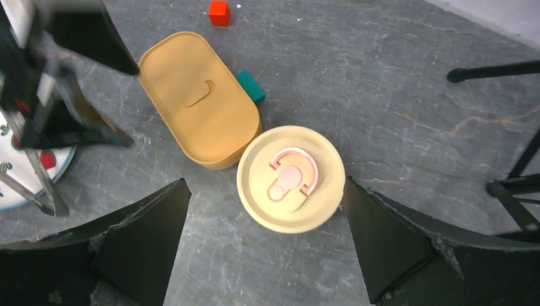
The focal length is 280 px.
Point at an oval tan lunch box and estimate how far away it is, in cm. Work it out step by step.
Position in the image: (205, 106)
Edge pixels: (166, 124), (234, 78)
Size in pixels = √((234 - 166)² + (124 - 78)²) = 82 px
Real size ≈ 10.3 cm
Depth = focal length × real size / size in pixels = 280 × 10.3 / 82 = 35.2 cm
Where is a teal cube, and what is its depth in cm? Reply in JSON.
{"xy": [257, 92], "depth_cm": 37.6}
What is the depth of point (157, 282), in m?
0.108
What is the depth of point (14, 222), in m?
0.376
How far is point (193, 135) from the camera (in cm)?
33.6
